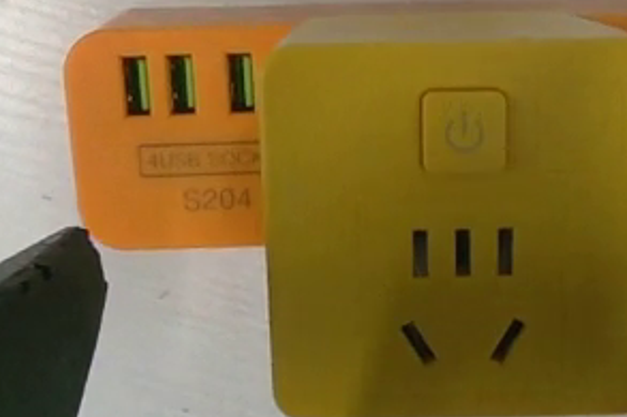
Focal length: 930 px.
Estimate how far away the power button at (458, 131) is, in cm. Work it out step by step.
Physical size: about 1.2 cm
Edges: (422, 131), (506, 131)
Apparent size = 506 - 422 = 84 px
Depth = focal length * physical size / apparent size = 930 * 1.2 / 84 = 13.3 cm
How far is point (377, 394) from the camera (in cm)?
14.1
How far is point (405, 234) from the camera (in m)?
0.135
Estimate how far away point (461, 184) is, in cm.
13.4
